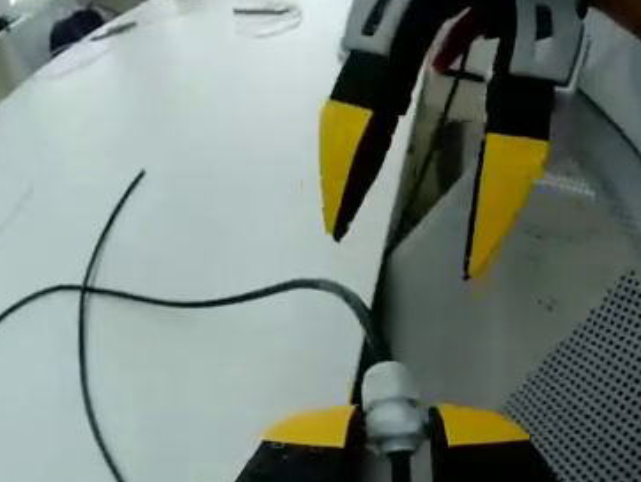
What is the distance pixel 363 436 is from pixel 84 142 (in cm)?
64.7

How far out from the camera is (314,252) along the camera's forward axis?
0.373 meters

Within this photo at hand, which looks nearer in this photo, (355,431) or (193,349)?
(355,431)

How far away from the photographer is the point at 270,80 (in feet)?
2.004

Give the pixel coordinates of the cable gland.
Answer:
(388, 404)

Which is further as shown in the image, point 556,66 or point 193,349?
point 193,349

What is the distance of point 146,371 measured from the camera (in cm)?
30.0

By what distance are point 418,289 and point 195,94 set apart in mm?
514

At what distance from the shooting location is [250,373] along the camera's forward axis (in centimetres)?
29.8

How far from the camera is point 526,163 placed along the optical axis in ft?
0.325

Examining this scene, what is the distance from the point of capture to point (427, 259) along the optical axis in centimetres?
30.7

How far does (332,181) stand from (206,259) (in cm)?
27.7

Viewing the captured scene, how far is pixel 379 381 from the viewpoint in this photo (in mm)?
114

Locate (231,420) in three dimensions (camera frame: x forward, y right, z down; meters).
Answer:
(0.272, -0.077, 0.142)

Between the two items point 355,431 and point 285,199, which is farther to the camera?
point 285,199

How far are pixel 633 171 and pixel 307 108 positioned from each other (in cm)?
47.6

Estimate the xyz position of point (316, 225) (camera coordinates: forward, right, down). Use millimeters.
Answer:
(395, -5, -16)

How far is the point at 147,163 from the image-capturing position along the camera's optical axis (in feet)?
1.579
